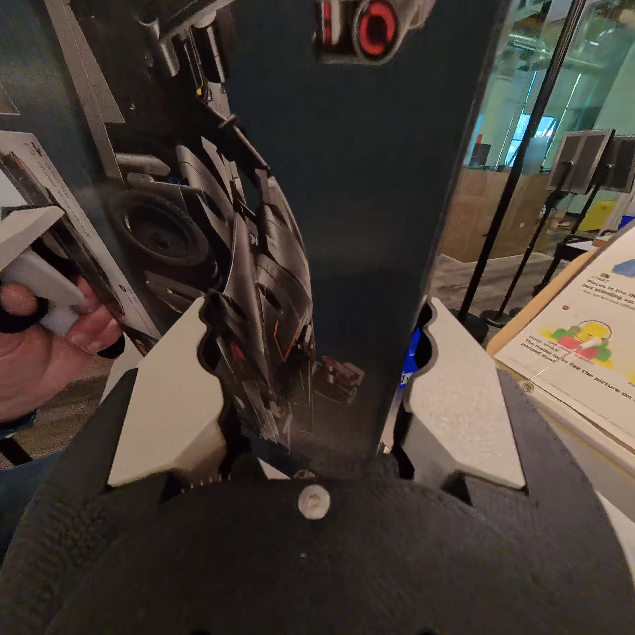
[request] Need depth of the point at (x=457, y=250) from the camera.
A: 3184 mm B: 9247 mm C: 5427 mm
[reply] A
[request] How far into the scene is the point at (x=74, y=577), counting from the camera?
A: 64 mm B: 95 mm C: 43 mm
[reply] C
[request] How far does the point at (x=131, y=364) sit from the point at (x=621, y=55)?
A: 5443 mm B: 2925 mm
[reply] A
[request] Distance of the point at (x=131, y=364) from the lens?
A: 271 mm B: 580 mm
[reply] B
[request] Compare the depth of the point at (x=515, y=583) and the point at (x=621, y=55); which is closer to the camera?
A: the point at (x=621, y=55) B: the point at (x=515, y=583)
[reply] B
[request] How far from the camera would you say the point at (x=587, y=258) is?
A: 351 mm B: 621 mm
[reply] A
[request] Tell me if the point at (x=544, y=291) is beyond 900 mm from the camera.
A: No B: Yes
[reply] A
